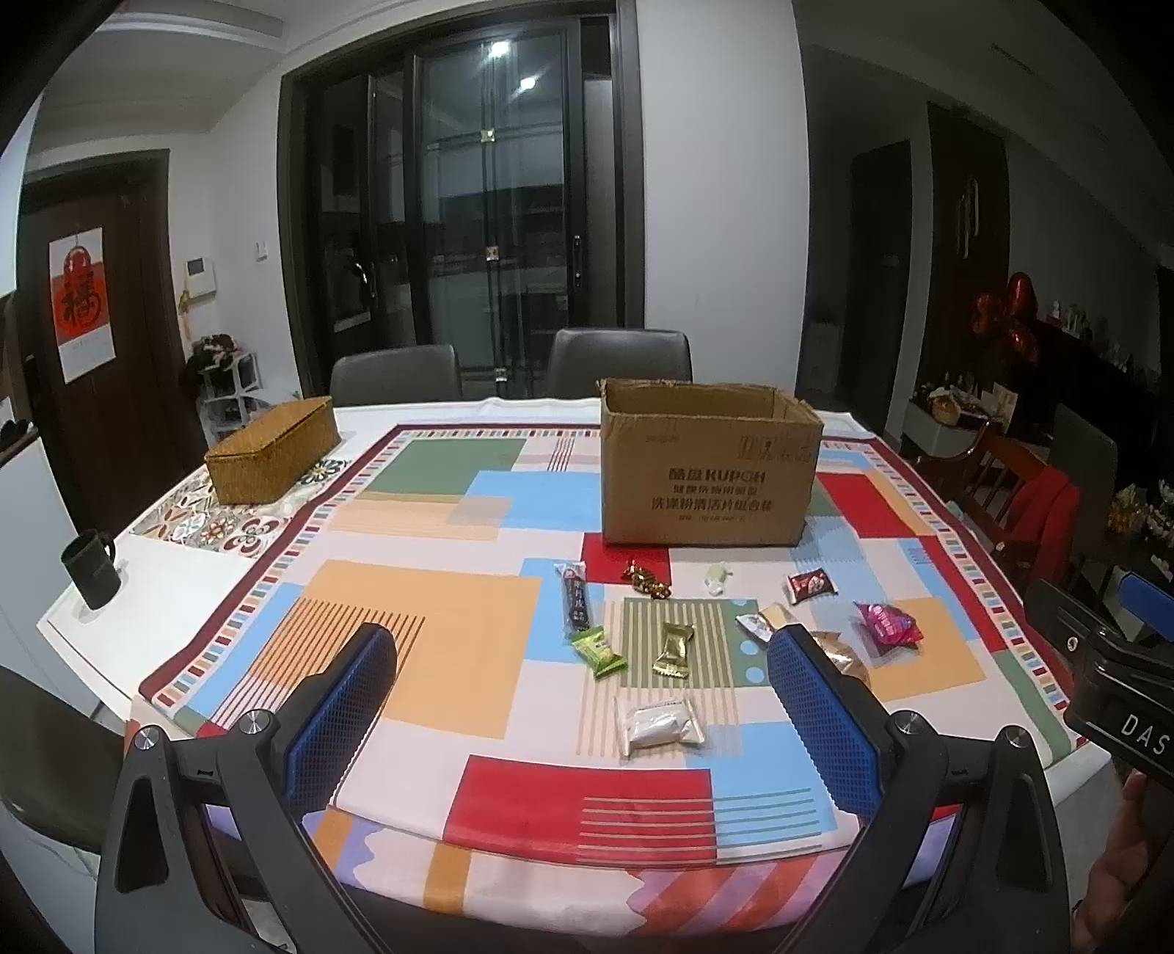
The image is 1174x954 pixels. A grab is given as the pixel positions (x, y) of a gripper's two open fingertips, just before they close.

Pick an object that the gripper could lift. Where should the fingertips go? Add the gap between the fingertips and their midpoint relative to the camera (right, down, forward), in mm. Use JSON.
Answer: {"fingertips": [[651, 696], [682, 767]], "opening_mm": 66, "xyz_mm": [62, 171, 298]}

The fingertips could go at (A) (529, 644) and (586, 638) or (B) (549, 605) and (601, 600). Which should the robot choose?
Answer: B

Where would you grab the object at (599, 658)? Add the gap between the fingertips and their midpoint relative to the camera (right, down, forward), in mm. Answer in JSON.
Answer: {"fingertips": [[550, 621], [598, 611]], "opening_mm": 45, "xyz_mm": [-7, 109, 409]}

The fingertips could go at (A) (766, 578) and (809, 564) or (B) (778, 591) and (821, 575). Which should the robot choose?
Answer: B

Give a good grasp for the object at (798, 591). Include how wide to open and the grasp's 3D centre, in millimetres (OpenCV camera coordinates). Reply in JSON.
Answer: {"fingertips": [[771, 591], [833, 577]], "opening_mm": 83, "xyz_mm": [233, 90, 430]}

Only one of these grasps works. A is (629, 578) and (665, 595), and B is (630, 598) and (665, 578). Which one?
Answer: B

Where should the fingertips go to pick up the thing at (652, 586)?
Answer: [[618, 596], [667, 573]]

